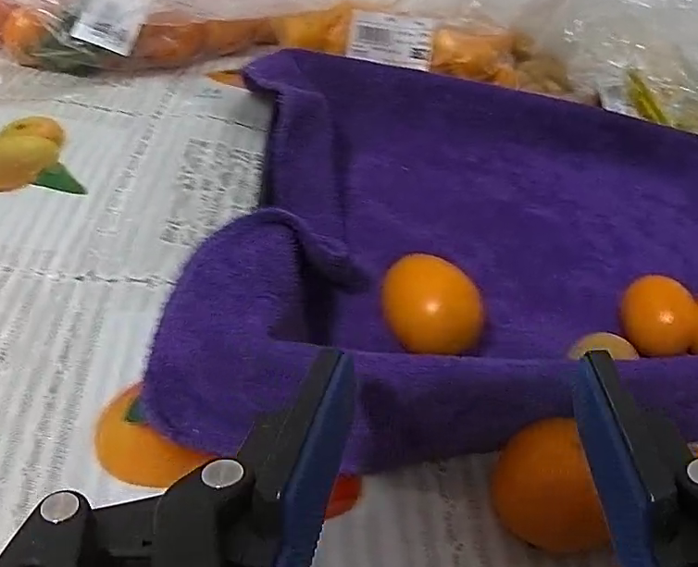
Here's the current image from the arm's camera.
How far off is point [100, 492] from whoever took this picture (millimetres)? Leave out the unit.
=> 146
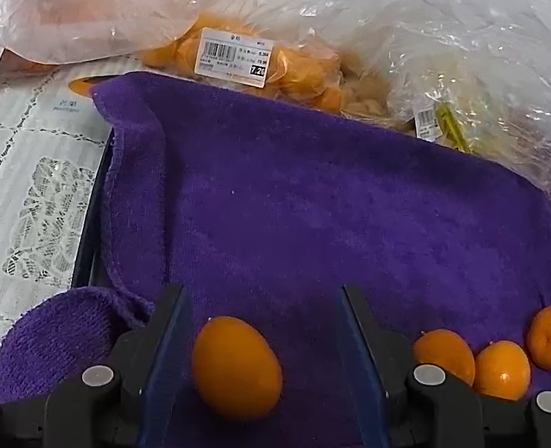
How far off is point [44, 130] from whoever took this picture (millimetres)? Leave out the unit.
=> 219
